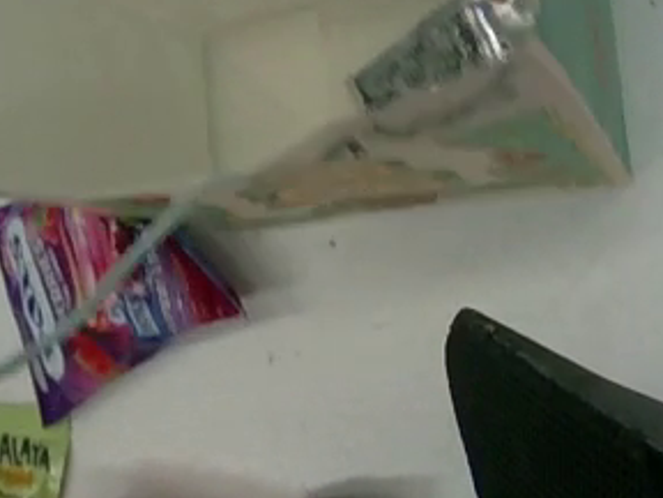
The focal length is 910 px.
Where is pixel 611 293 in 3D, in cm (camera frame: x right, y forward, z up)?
(12.3, 42.8, -1.9)

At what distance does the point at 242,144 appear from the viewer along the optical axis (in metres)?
0.49

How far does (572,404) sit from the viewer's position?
0.11 m

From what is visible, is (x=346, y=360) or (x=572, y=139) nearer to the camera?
(x=572, y=139)

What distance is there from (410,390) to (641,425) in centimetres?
36.2

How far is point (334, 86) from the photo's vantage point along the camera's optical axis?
1.547 feet

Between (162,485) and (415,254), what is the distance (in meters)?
0.19

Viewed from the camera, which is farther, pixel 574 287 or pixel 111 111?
pixel 574 287

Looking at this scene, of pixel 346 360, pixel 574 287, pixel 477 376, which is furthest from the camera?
pixel 346 360

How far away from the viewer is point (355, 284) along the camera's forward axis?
468 millimetres

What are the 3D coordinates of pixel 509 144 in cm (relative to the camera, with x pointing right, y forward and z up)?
(5.6, 29.8, 3.4)

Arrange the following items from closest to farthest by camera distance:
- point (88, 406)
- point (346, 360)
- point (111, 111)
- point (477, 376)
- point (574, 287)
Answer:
1. point (477, 376)
2. point (111, 111)
3. point (574, 287)
4. point (346, 360)
5. point (88, 406)

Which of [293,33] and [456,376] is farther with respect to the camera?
[293,33]

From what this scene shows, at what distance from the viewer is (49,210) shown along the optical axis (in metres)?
0.48

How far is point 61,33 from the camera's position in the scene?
34.4 centimetres

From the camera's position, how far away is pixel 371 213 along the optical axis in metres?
0.47

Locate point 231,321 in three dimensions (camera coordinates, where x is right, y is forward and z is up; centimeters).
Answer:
(-5.5, 49.2, -3.9)

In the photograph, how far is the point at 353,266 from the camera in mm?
468

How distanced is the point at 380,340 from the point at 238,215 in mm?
96

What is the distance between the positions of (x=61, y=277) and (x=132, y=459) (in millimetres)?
114

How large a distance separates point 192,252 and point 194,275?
0.52 inches

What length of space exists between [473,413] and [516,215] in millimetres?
311

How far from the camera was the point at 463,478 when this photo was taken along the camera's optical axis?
1.474ft
